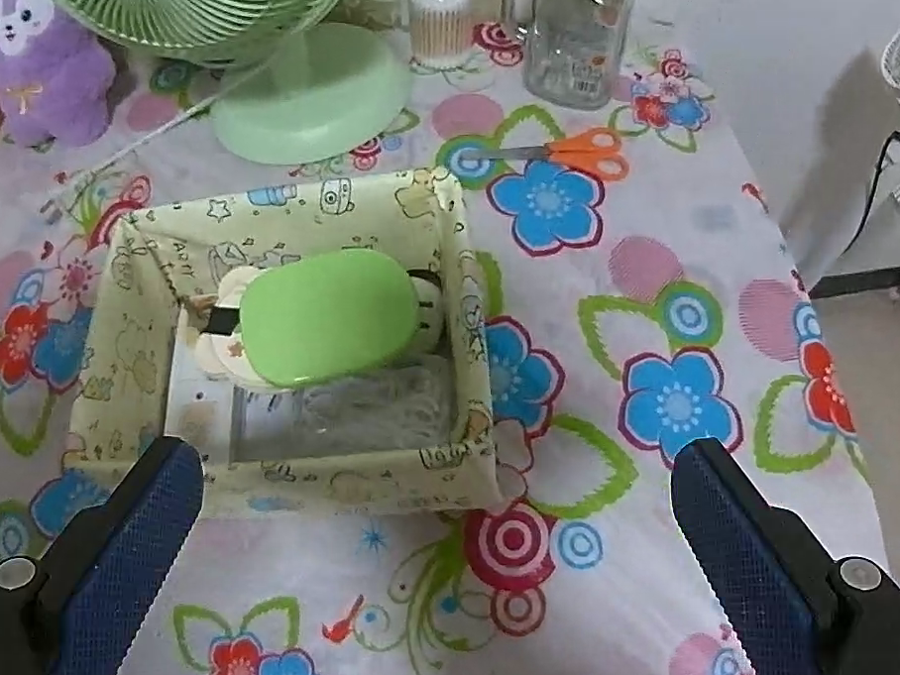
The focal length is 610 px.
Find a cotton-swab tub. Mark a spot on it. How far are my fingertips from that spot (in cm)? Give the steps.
Where the fingertips would meet: pixel (440, 443), depth: about 12.9 cm
Cotton-swab tub: pixel (441, 20), depth: about 47.0 cm
Ahead = object depth - fingertip depth = 47.0 - 12.9 = 34.1 cm
Right of the fingertips: about 0.4 cm
Down from the fingertips: about -24.6 cm
Total distance = sqrt(ahead^2 + right^2 + down^2) = sqrt(34.1^2 + 0.4^2 + (-24.6)^2) = 42.0 cm
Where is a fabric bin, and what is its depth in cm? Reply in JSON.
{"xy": [282, 476], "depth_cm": 23.2}
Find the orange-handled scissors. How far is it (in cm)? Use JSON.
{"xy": [565, 154], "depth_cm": 45.4}
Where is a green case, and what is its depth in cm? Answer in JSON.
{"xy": [332, 327], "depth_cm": 29.8}
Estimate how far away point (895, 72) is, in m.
0.480
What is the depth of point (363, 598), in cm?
29.0
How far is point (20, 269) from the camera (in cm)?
41.7
